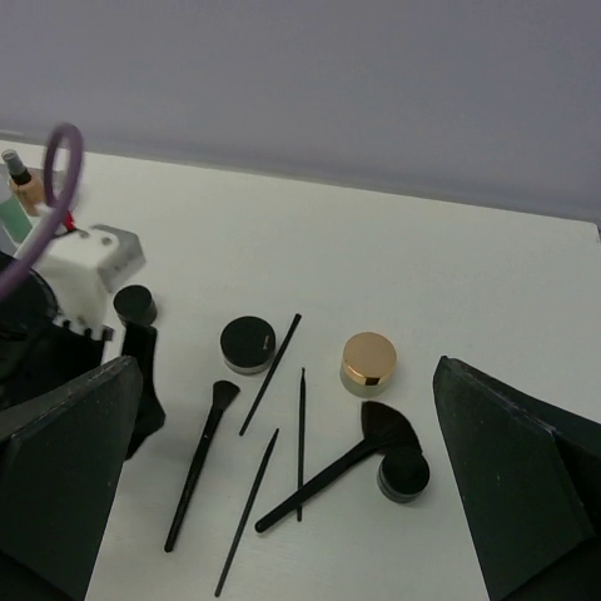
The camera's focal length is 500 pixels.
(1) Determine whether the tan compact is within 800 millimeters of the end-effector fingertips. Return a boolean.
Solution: true
